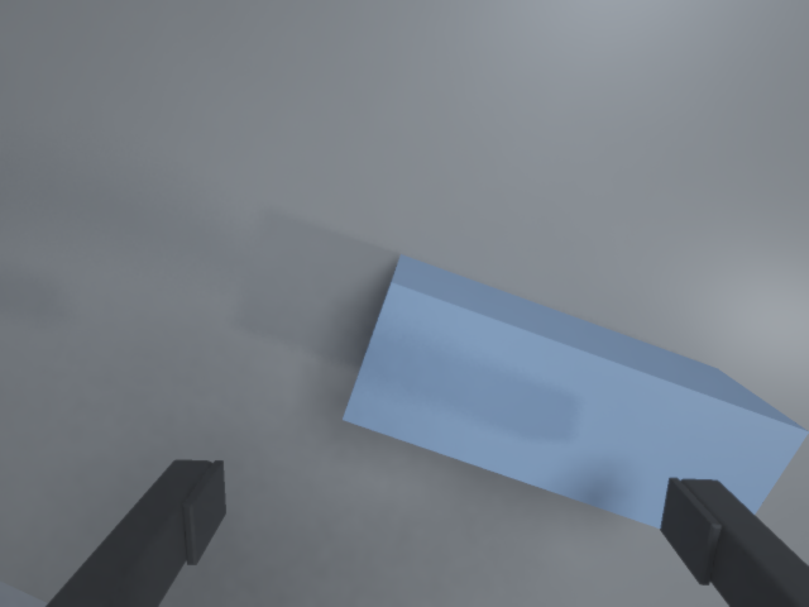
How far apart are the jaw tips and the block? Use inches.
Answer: around 1.8 in
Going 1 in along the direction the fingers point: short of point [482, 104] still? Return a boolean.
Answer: true
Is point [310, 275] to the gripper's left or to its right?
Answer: left
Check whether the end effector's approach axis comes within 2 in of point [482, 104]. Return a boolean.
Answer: false
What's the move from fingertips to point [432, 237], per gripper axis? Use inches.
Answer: left: 0.0 in; up: 2.1 in; forward: 2.8 in
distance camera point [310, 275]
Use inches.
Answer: around 7.1 in
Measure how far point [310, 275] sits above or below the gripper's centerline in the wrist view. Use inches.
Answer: up: 1.6 in
